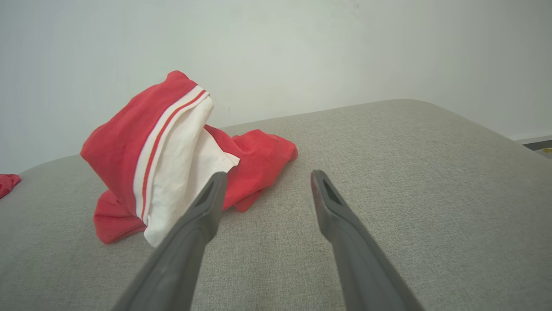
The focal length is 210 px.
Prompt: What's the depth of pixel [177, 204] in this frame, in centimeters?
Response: Looks like 20.0 cm.

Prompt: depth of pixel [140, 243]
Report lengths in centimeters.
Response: 22.9 cm from the camera.

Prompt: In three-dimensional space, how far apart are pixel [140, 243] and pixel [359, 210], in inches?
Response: My estimate is 9.4 in.

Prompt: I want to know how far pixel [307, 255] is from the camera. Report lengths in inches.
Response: Pixel [307, 255] sits about 7.6 in away.

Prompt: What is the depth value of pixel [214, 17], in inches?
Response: Roughly 21.2 in.

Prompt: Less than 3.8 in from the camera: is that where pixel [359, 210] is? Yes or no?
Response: no

